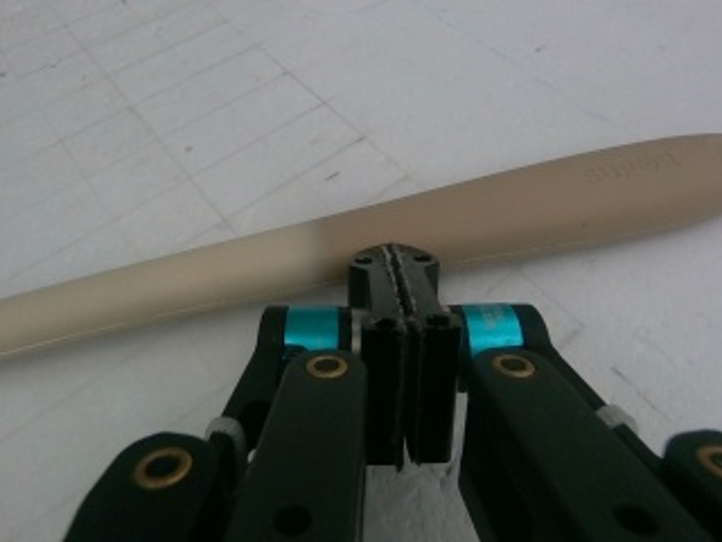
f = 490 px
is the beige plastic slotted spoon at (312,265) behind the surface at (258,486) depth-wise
yep
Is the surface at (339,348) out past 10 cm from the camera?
nope
